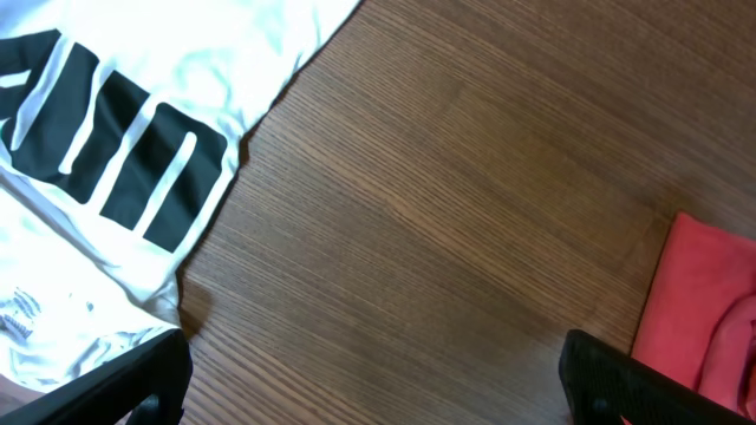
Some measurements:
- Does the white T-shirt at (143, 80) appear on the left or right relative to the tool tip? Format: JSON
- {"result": "left"}
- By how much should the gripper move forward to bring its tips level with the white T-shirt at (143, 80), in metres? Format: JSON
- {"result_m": 0.164}
